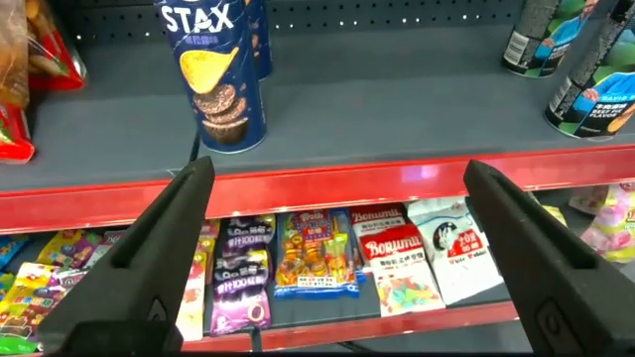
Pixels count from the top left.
1. If I'm looking through this camera, how far away is point (116, 281)?
7.3 centimetres
2. If I'm looking through this camera, how far away is point (65, 48)?
38.3 centimetres
3. If I'm looking through this camera, how far away is point (171, 144)?
32.0 centimetres
4. If I'm looking through this camera, how far away is point (277, 240)?
68.9 centimetres
5. If I'm looking through this camera, how far away is point (468, 138)?
32.2 centimetres
6. If I'm looking through this camera, how far away is point (124, 174)?
29.5 centimetres
7. I'd like to know the distance between point (277, 240) and point (171, 144).
40.6 centimetres
8. What distance is there between point (468, 138) and point (124, 174)?
32.9 centimetres
